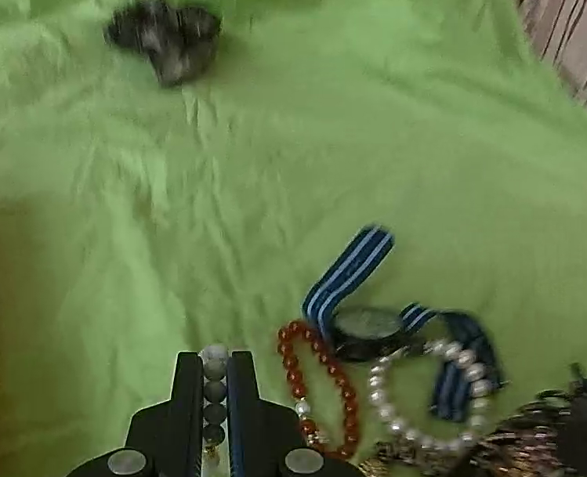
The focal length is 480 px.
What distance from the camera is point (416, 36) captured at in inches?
18.77

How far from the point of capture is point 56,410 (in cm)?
17.5

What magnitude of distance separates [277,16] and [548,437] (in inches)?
18.26

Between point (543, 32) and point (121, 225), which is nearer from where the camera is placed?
point (121, 225)

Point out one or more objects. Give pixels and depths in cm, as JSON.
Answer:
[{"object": "blue striped strap", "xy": [335, 286], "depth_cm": 24.6}, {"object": "green bedsheet", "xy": [219, 187], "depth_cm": 29.7}]

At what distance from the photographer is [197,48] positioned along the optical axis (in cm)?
37.7

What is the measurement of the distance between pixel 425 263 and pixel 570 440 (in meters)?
0.175

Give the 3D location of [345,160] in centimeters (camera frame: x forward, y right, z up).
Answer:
(36.4, 4.0, 5.9)

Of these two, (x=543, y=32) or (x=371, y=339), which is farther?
(x=543, y=32)

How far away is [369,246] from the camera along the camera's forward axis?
0.261m

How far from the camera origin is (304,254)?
0.924 feet

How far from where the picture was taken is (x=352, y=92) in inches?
17.48

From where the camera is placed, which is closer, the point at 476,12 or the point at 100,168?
the point at 100,168

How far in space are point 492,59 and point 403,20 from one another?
127 mm

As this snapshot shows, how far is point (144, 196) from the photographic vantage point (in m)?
0.274

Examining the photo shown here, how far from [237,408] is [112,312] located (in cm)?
14.3

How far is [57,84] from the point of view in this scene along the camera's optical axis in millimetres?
334

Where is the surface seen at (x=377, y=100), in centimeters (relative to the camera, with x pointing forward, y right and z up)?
(44.7, 8.3, 13.1)
